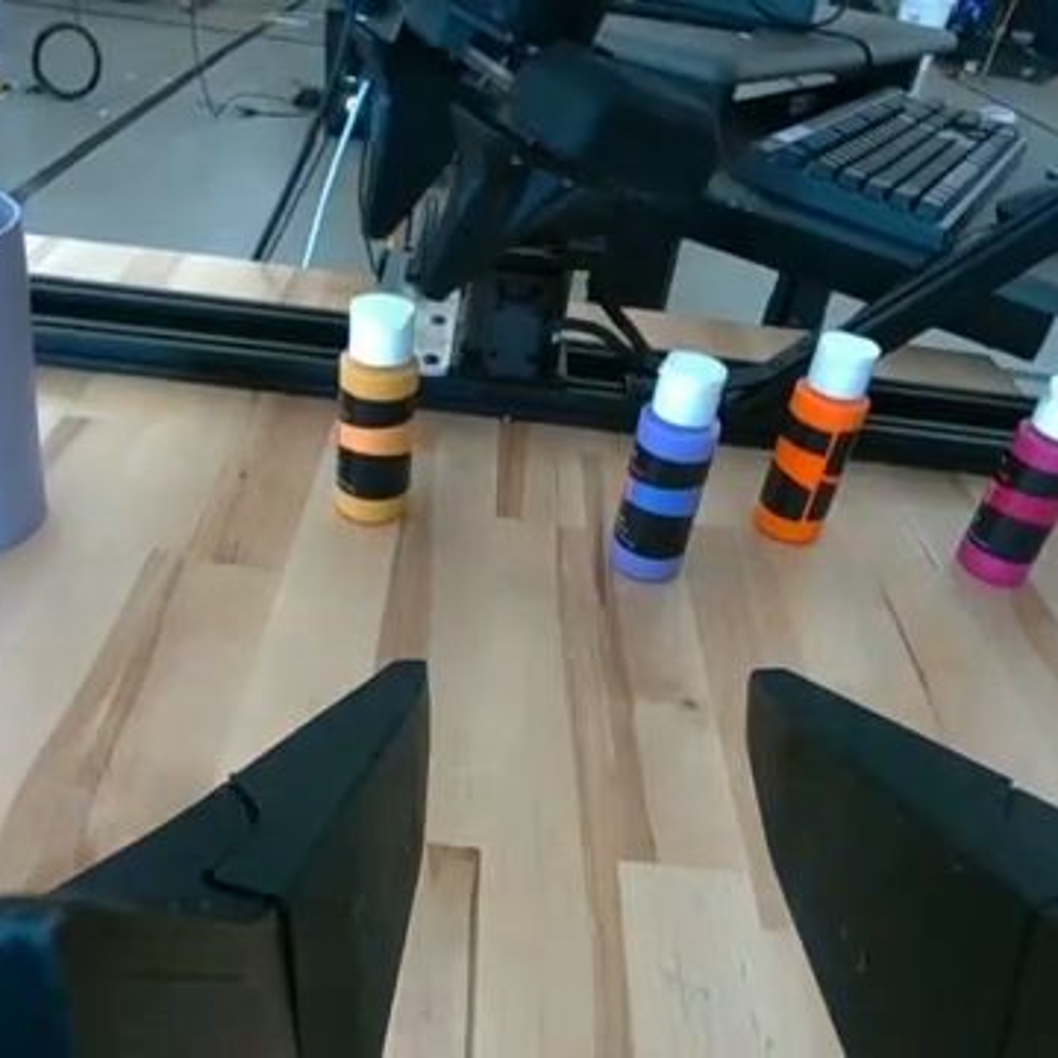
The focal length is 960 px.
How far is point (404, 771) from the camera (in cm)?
9.0
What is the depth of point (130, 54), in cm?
440.8
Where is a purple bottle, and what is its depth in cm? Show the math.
Location: (677, 439)
Edge pixels: (644, 580), (696, 354)
Size in pixels = √((696 - 644)² + (580 - 354)²) = 232 px
True size ≈ 10.1 cm
Distance from the camera = focal length · true size / size in pixels = 960 · 10.1 / 232 = 41.8 cm
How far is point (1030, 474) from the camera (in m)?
0.43
